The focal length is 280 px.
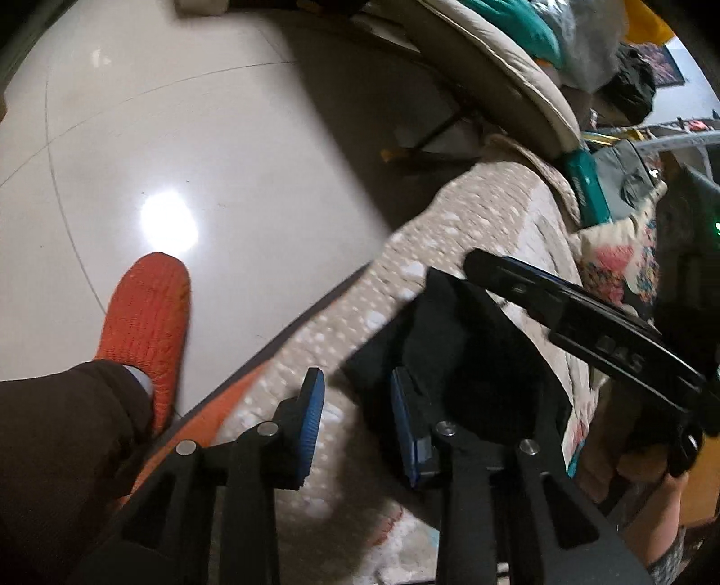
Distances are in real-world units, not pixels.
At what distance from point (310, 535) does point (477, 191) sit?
0.36m

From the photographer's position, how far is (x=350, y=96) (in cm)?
61.7

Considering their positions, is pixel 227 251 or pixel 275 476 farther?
pixel 227 251

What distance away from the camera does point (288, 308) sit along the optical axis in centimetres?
46.8

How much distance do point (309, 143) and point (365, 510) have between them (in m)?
0.62

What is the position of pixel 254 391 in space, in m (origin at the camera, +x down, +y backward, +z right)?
(0.048, -0.137, -0.057)

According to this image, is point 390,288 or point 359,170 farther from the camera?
point 359,170

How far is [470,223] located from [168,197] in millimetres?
441

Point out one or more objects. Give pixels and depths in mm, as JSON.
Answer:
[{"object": "orange slipper", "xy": [149, 324], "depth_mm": 251}]

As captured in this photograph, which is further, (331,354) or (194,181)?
(194,181)

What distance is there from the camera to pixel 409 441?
2.94 inches

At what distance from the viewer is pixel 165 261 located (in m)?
0.30

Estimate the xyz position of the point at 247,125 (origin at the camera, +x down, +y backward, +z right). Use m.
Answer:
(-0.354, -0.440, -0.223)

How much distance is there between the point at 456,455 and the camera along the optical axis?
6.5 cm

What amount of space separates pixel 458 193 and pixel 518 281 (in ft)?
0.71

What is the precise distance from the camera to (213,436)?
12.6 cm

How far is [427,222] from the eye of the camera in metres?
0.25

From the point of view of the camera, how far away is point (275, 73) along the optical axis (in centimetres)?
48.2
